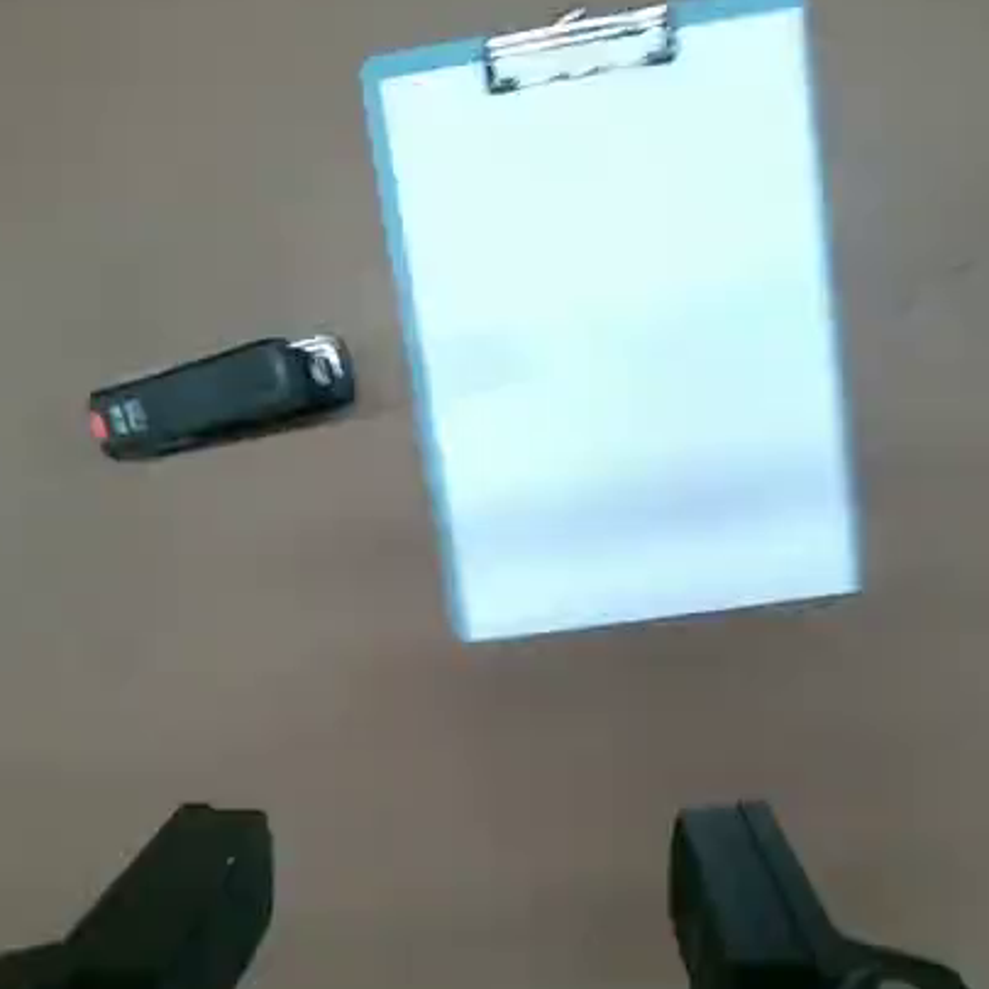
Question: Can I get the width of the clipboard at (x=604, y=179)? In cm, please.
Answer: That'd be about 22.0 cm.

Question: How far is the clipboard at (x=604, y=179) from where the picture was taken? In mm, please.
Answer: Approximately 475 mm.

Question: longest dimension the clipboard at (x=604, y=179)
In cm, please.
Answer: close to 31.1 cm

